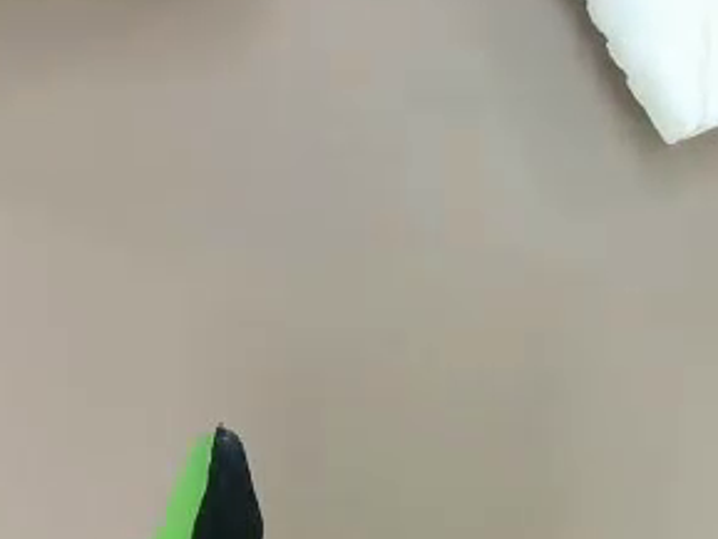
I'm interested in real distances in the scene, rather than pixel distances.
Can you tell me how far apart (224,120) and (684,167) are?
0.782 ft

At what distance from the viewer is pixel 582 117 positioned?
44.2 centimetres

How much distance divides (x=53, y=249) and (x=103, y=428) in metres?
0.09

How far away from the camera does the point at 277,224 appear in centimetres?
42.5

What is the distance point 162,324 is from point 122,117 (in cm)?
9.9

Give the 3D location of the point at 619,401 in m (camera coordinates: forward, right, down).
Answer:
(0.459, 0.136, 0.071)

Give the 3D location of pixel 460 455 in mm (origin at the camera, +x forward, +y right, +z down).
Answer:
(449, 51, 95)

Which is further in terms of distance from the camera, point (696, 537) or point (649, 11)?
point (696, 537)

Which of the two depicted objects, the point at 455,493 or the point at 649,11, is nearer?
the point at 649,11

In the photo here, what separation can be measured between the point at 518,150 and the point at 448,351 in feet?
0.35

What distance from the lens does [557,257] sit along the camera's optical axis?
1.465 feet

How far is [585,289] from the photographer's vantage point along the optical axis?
17.71 inches

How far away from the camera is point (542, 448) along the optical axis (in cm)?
45.5

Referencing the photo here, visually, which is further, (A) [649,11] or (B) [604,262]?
(B) [604,262]

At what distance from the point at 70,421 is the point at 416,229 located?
19.2cm

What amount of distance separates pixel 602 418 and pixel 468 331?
89 mm

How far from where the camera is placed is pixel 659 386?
0.46 m

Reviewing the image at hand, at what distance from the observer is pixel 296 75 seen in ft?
1.38

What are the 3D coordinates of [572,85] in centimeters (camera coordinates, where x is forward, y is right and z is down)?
(44.0, 10.8, -9.2)

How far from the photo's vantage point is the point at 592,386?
456 mm

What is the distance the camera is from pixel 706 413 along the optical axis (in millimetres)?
468
